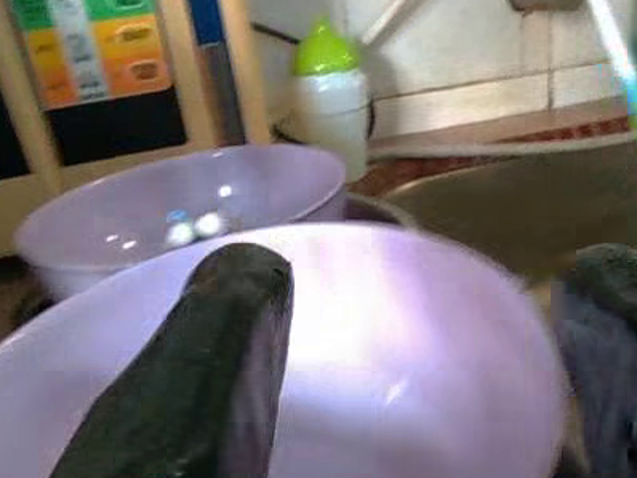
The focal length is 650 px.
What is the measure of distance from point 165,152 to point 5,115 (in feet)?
0.270

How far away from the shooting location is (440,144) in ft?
1.694

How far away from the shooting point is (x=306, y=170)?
0.336 meters

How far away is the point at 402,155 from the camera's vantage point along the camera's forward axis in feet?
1.681

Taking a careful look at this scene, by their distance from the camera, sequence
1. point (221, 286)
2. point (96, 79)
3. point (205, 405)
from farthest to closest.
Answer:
point (96, 79), point (221, 286), point (205, 405)

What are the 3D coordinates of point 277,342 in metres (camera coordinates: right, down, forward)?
(-0.006, 0.015, 0.091)

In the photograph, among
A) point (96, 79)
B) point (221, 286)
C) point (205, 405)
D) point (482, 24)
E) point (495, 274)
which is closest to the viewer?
point (205, 405)

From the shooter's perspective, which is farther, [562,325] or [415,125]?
[415,125]

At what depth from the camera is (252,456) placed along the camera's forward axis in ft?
0.237

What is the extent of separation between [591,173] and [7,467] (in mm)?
486

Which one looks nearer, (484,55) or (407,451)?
(407,451)

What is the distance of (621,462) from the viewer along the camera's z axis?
7.4 centimetres

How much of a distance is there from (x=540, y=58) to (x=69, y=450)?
60.1cm

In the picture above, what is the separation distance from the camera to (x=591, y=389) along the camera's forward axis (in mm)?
86

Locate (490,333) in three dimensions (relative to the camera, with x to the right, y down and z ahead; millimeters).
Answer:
(46, 25, 168)

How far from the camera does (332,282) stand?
20.7cm

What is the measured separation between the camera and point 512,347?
6.22 inches

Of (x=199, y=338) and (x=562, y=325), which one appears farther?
(x=562, y=325)

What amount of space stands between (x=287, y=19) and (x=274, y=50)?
27 mm

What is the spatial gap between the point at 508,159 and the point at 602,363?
1.482 feet

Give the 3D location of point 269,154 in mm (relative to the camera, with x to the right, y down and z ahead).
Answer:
(-26, -46, 351)

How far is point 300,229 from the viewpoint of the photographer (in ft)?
0.701

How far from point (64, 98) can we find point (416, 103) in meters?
0.316
